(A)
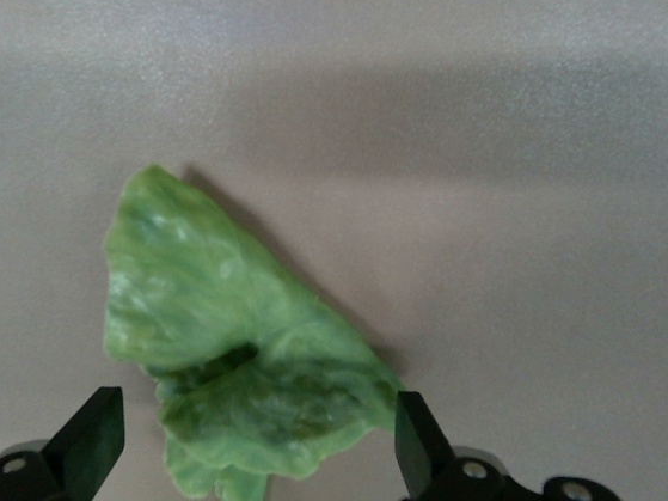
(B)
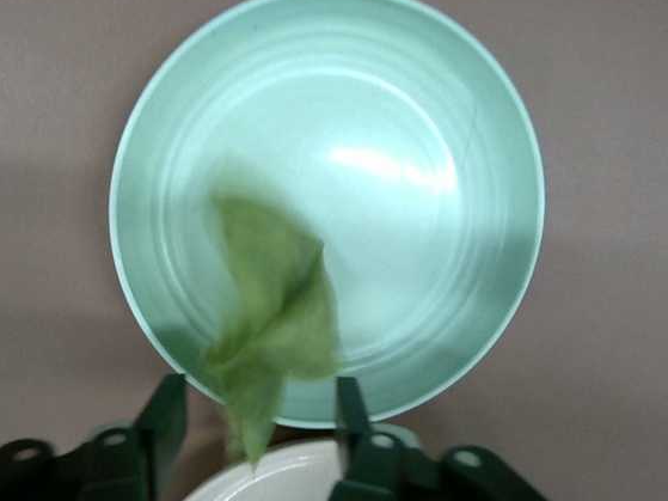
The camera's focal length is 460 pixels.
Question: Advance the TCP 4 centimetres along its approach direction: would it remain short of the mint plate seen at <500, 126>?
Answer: yes

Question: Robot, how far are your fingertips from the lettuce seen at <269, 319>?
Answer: Something like 4.8 centimetres.

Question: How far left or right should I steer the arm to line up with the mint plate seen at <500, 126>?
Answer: Approximately 10.7 centimetres to the right.

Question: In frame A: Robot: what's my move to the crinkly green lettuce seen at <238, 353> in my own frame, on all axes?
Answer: 0.6 centimetres to the left, 2.7 centimetres up and 1.5 centimetres back to reach the crinkly green lettuce seen at <238, 353>.

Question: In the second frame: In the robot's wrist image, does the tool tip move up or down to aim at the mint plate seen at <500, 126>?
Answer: Go up.

